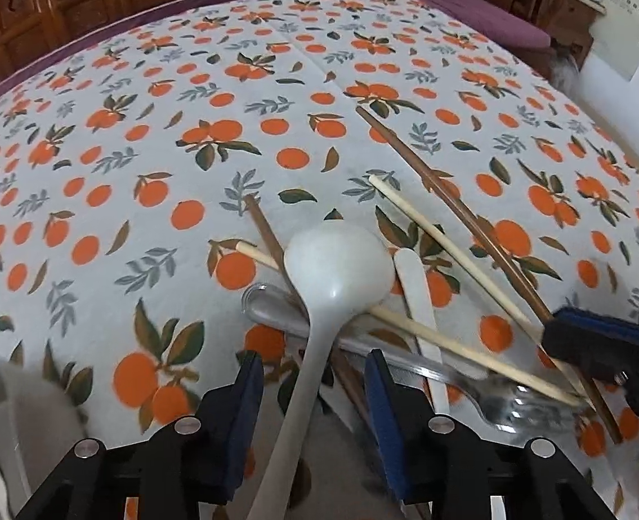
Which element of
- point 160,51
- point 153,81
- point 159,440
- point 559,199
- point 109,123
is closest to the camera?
point 159,440

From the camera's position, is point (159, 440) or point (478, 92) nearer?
point (159, 440)

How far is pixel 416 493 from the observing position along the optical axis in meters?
0.062

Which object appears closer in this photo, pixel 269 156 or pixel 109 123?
pixel 269 156

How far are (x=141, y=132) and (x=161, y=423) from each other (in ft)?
0.713

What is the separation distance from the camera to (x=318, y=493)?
121mm

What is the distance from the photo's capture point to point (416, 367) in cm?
14.9

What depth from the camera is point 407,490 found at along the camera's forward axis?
0.063 m

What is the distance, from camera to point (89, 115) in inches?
10.14

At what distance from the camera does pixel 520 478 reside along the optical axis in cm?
6.0

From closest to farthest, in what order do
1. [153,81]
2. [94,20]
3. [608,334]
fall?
[608,334], [153,81], [94,20]

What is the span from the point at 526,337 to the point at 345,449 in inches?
4.38

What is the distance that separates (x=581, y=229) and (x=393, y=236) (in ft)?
0.505

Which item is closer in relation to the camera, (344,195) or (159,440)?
(159,440)

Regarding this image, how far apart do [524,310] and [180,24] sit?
1.693 feet

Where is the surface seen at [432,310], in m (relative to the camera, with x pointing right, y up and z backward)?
(0.054, -0.024, -0.159)

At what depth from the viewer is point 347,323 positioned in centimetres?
15.7

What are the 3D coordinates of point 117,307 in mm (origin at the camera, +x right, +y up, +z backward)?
(-107, -24, -161)

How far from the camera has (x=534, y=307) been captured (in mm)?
163

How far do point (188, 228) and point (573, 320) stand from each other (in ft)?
0.650

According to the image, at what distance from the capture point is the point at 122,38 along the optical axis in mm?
370

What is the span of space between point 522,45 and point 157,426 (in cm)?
114.1

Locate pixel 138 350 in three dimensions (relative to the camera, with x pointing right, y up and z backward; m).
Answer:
(-0.089, -0.044, -0.150)
